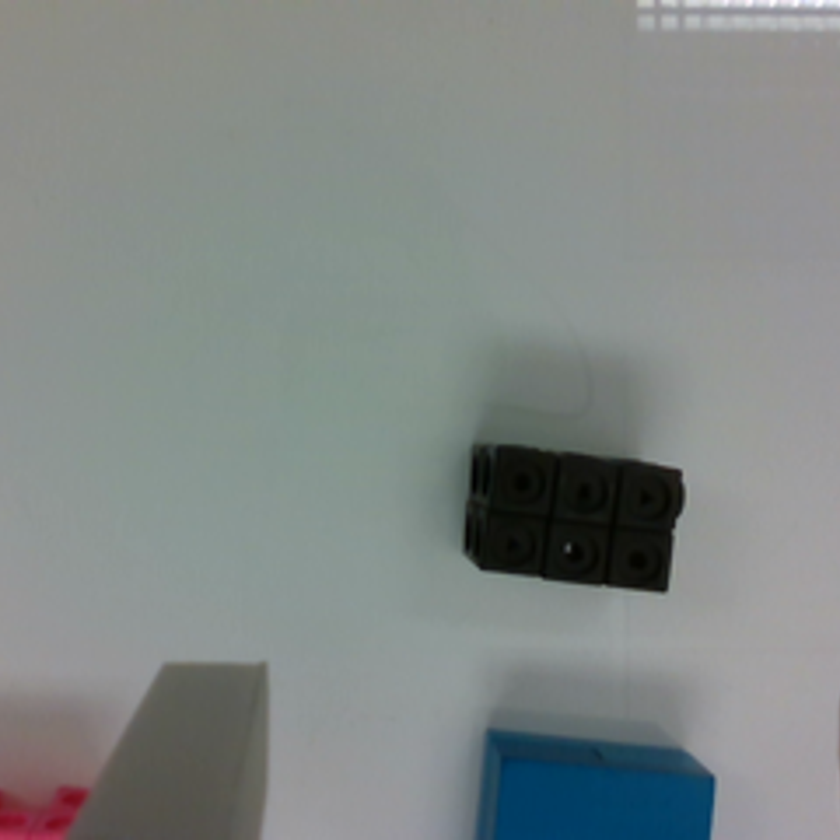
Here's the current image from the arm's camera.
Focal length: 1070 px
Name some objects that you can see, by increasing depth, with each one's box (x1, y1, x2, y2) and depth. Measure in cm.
black plastic block: [553, 455, 620, 525]; 33.7 cm
black plastic block: [490, 448, 556, 518]; 33.7 cm
black plastic block: [616, 462, 686, 532]; 33.8 cm
black plastic block: [483, 511, 546, 578]; 33.8 cm
black plastic block: [606, 528, 672, 592]; 33.8 cm
black plastic block: [542, 522, 609, 584]; 34.1 cm
blue block: [476, 732, 714, 840]; 34.6 cm
pink plastic block: [52, 788, 88, 812]; 36.5 cm

